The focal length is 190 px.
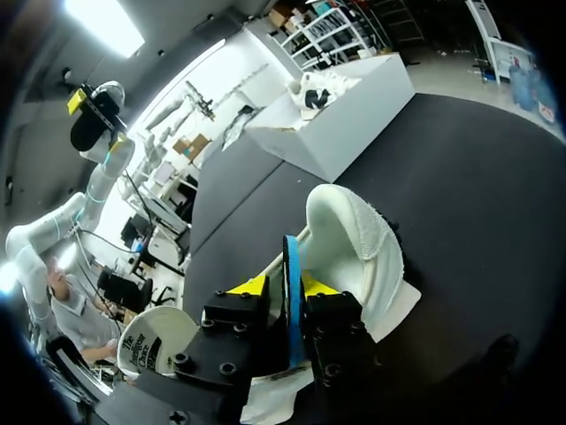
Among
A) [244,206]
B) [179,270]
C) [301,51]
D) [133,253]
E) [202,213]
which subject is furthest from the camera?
[301,51]

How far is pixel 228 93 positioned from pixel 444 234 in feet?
13.596

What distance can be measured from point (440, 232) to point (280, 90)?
501.2 cm

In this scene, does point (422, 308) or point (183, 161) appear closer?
point (422, 308)

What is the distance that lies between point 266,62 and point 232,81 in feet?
3.392

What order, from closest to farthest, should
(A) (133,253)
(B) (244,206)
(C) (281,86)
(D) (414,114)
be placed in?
(D) (414,114)
(B) (244,206)
(A) (133,253)
(C) (281,86)

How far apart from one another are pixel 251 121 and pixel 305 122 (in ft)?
0.548

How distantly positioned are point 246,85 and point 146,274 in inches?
199.64

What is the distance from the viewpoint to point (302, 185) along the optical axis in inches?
12.83

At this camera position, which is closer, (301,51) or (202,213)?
(202,213)

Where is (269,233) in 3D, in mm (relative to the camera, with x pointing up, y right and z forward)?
(-40, -26, 304)

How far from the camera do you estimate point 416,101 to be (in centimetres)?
25.6

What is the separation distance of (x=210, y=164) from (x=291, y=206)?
105.5cm

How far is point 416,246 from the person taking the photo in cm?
14.4

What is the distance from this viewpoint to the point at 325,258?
12.7 centimetres

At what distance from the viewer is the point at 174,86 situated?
3153 millimetres

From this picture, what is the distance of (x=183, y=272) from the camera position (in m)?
1.711

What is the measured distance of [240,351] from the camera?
5.0 cm

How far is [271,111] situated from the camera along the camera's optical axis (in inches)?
21.30

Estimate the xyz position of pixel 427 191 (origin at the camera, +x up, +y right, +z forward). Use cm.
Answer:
(1.9, 15.9, 16.4)

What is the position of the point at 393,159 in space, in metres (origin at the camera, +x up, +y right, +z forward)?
(0.068, 0.151, 0.224)

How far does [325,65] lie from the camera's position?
10.243ft

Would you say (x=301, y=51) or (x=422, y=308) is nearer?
(x=422, y=308)
